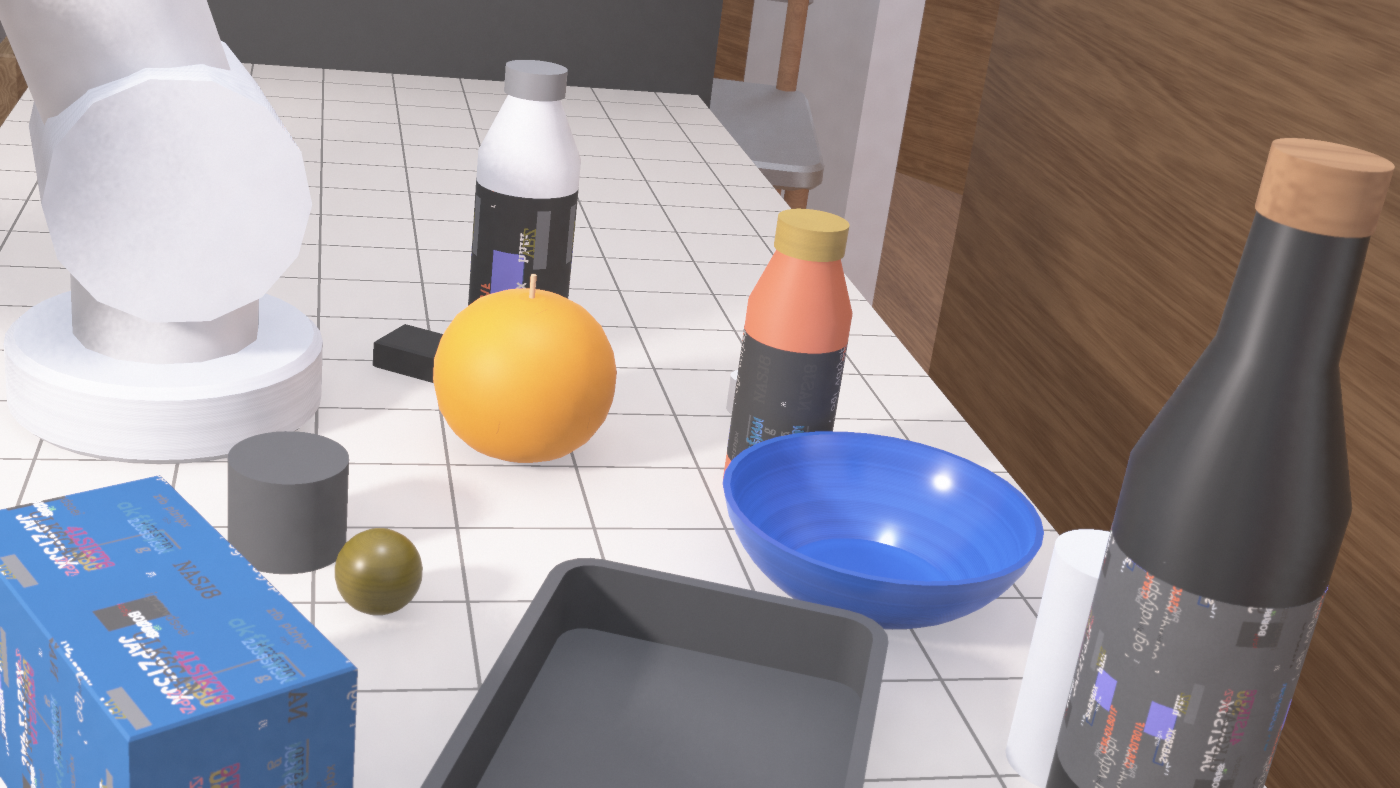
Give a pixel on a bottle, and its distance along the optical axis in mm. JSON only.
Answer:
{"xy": [1231, 506], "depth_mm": 414}

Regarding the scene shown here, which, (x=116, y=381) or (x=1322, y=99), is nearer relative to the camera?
(x=116, y=381)

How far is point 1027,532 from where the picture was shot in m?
0.624

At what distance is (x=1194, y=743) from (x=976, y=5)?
3.137 metres

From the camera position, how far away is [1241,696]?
1.422 ft

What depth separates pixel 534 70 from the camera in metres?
0.765

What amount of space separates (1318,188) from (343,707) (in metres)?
0.281

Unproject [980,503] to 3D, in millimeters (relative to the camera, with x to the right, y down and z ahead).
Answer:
(116, 45, 657)

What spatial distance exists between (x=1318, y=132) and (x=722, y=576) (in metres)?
0.554

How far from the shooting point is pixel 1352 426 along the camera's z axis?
93.5 centimetres

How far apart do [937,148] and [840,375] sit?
116.54 inches

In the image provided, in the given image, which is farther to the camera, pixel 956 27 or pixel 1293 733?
pixel 956 27

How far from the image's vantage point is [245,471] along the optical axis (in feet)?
1.920

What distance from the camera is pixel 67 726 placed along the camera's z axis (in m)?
0.412

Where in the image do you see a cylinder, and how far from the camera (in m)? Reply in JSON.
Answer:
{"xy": [288, 501], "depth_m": 0.583}

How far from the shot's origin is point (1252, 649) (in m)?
0.427

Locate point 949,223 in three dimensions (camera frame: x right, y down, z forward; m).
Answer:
(0.521, -0.356, 3.315)

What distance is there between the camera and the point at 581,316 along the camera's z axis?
2.247 feet
